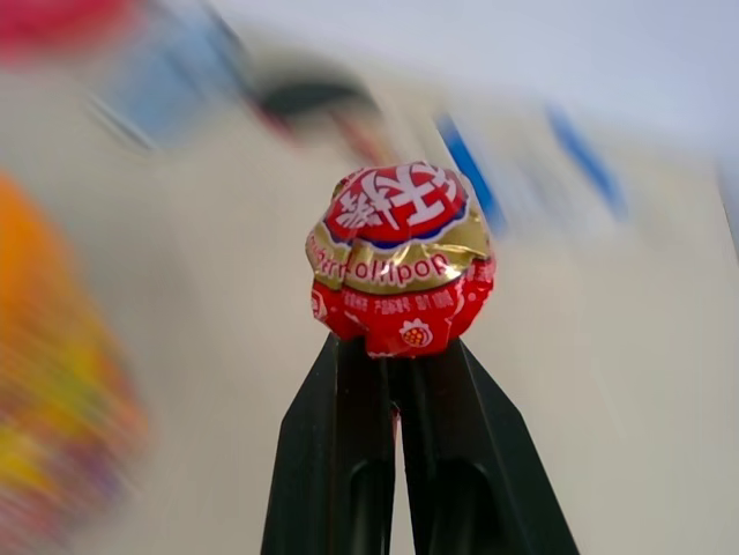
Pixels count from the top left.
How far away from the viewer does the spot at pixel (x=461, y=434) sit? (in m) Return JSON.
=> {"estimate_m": 0.061}
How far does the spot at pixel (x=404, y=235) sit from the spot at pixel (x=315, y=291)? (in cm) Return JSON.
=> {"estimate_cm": 1.8}
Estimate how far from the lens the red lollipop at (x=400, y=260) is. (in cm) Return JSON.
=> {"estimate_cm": 6.8}
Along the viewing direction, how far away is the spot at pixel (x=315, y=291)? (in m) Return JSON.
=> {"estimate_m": 0.076}
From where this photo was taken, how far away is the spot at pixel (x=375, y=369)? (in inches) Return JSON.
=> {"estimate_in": 2.8}
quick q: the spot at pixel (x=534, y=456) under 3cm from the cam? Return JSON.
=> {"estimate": false}
